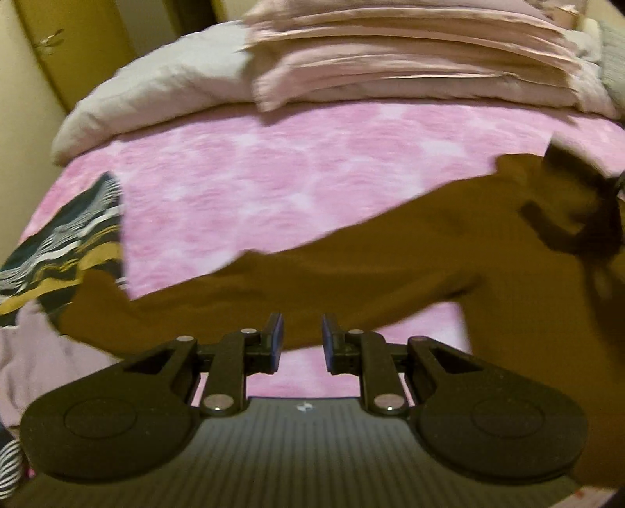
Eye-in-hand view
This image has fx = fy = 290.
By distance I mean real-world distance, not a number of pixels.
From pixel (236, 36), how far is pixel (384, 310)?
Around 71.3 centimeters, point to point.
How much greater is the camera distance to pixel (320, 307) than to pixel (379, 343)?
Around 19.9 centimeters deeper.
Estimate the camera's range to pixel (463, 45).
41.1 centimeters from the camera.
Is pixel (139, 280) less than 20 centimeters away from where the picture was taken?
No
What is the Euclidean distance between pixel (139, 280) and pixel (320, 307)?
About 25.2 centimeters apart.
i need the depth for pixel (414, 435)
Maybe 5.0 centimeters.
